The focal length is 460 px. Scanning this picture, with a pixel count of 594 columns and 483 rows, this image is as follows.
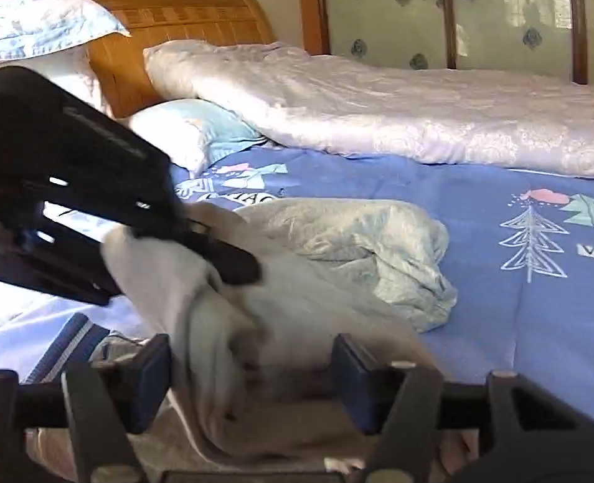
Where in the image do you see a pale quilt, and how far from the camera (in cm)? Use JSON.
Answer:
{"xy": [479, 114], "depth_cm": 93.4}

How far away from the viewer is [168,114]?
103.1 centimetres

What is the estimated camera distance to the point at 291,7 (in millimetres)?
2136

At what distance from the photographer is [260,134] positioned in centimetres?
117.8

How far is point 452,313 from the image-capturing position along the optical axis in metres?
0.451

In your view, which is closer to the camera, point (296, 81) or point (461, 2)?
point (296, 81)

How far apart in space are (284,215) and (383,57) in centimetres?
193.0

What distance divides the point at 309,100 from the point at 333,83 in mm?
203

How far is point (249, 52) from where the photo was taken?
1.592 metres

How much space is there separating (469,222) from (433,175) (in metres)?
0.221

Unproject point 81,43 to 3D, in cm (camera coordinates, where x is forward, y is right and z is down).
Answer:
(74.2, -39.6, -37.1)

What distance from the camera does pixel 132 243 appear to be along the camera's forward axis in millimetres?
185

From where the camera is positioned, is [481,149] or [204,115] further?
[204,115]

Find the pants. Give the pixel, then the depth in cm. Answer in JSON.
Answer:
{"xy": [361, 245], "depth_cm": 48.9}

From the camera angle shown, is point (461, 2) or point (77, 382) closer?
point (77, 382)

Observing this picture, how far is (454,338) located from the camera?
0.415 m

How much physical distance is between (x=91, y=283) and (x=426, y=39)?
2232 mm

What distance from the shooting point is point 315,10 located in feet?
7.255

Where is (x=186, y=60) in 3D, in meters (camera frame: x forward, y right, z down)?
(1.222, -0.307, -0.514)

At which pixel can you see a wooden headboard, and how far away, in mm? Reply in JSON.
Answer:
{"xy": [187, 20], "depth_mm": 1442}
